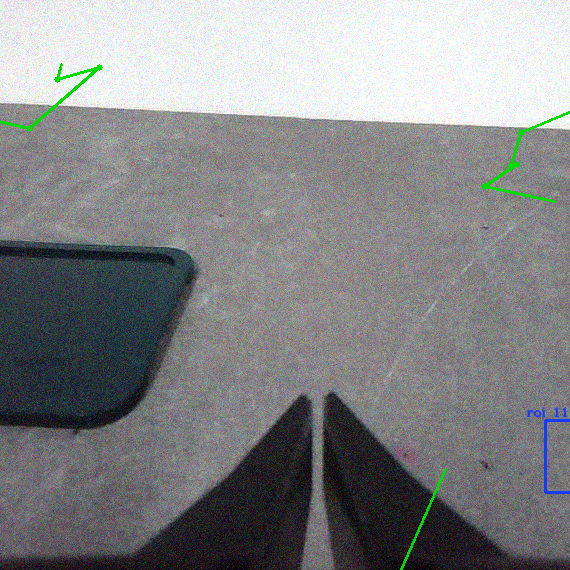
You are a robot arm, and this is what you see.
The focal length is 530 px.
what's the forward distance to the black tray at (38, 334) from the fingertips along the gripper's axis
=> 177 mm
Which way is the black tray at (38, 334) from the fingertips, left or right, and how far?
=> 161 mm left
